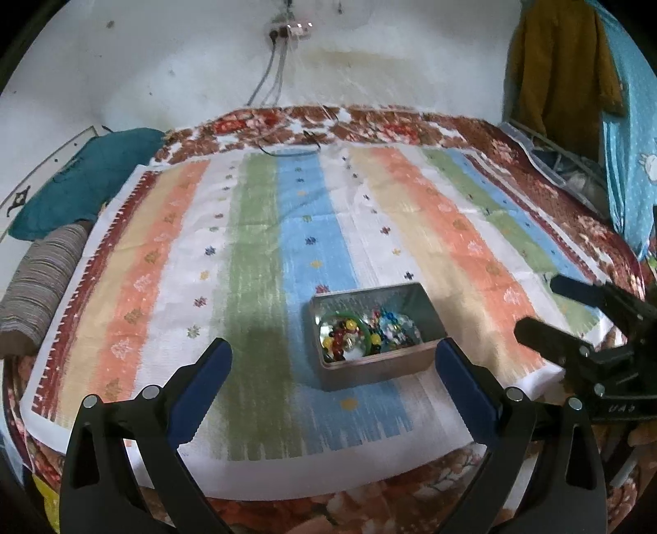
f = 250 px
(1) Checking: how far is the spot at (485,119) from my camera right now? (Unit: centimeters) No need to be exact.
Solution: 102 centimeters
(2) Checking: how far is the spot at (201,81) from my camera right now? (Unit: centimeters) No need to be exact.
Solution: 72 centimeters
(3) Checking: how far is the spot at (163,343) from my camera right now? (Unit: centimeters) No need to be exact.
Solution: 28 centimeters
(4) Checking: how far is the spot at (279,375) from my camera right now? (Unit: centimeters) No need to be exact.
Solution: 27 centimeters
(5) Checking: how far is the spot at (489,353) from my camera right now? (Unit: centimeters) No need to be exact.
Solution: 30 centimeters
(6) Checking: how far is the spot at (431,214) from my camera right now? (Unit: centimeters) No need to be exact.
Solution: 53 centimeters
